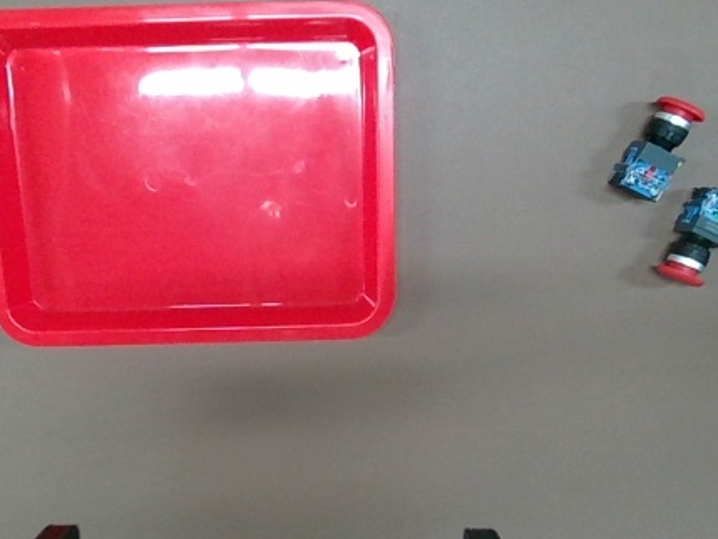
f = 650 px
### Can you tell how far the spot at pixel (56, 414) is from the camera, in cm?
around 55.9 centimetres

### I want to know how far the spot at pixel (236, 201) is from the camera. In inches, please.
around 21.2 inches

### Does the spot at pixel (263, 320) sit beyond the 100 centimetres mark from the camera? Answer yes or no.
no

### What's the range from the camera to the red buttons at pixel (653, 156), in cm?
around 53.1 centimetres

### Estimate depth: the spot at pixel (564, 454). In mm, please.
around 601 millimetres

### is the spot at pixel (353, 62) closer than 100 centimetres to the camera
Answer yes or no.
yes

